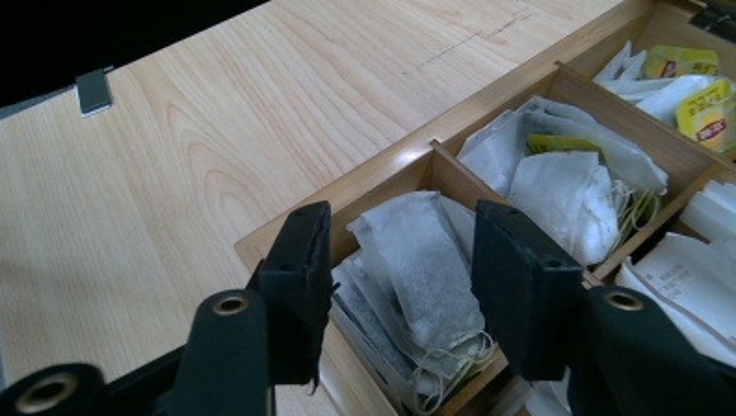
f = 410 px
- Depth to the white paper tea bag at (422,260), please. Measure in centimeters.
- around 14.2 cm
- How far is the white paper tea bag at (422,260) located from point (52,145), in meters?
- around 0.276 m
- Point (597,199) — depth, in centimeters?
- around 13.7 cm
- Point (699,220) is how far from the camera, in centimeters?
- around 13.2 cm
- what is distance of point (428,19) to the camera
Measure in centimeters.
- around 31.6 cm
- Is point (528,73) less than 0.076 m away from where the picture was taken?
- no
